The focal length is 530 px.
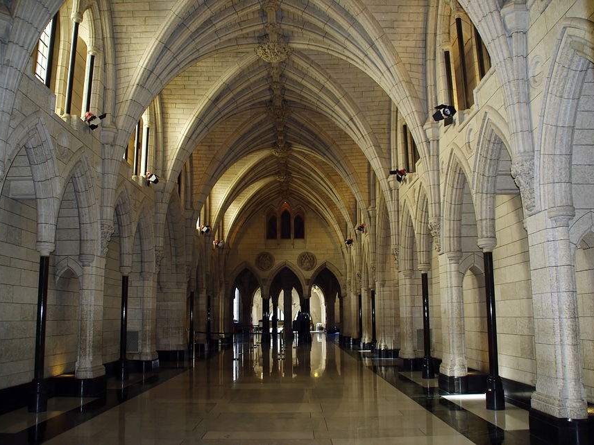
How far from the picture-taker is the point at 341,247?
116 ft

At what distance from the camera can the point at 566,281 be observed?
22.3 ft

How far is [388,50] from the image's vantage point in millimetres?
12951

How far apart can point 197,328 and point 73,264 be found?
48.0ft

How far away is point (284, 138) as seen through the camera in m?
24.8

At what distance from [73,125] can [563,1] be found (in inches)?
357

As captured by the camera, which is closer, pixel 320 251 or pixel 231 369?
pixel 231 369

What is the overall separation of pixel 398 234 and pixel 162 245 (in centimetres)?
760

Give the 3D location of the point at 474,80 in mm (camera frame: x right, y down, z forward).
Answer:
(3955, -3153, 11633)

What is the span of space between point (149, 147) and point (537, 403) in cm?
1350

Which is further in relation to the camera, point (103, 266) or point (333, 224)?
point (333, 224)

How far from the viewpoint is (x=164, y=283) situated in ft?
65.6

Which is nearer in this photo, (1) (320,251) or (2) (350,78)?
(2) (350,78)

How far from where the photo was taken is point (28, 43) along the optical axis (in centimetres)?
816

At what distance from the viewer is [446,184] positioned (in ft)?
38.7

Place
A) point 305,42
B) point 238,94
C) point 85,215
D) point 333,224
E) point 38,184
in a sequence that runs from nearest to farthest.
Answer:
1. point 38,184
2. point 85,215
3. point 305,42
4. point 238,94
5. point 333,224

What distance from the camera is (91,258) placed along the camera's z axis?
38.4ft

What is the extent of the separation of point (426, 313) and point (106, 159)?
880 centimetres

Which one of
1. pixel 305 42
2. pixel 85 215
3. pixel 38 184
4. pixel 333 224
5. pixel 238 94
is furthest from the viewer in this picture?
pixel 333 224

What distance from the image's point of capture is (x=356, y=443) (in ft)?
22.2

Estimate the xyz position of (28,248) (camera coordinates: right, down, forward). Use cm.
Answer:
(-571, 55, 1126)

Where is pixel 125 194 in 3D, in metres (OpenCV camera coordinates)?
(-4.65, -0.76, 14.34)

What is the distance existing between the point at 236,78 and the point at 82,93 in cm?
619
